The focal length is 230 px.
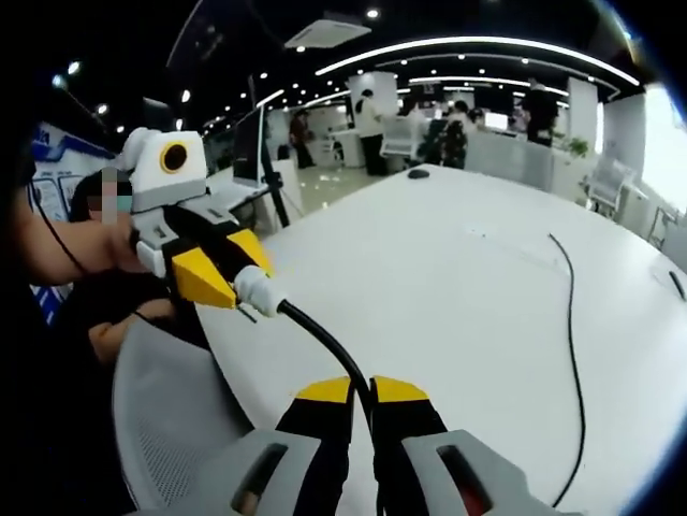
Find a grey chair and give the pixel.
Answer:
(172, 430)

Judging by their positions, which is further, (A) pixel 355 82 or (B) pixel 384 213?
(A) pixel 355 82

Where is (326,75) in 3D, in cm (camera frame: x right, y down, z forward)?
(-70.4, -503.5, 438.1)

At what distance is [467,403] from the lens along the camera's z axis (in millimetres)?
218

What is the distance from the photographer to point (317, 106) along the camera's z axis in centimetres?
467.3

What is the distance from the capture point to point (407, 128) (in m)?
2.447

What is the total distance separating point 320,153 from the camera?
4597 mm

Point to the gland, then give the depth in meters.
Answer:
[258, 291], 0.112 meters

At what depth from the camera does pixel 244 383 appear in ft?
0.930

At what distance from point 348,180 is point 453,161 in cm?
184.3

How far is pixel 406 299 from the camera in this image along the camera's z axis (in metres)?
0.377

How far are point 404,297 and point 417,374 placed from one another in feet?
0.480

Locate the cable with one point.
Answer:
(322, 339)

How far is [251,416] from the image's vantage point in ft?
0.786

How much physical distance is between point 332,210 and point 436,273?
43.6 centimetres

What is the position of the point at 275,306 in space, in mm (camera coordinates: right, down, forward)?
(-39, 20, 109)

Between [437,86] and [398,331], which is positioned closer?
[398,331]

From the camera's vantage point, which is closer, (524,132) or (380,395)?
(380,395)

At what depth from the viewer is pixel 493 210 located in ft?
1.957

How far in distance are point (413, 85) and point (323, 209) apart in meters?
3.446
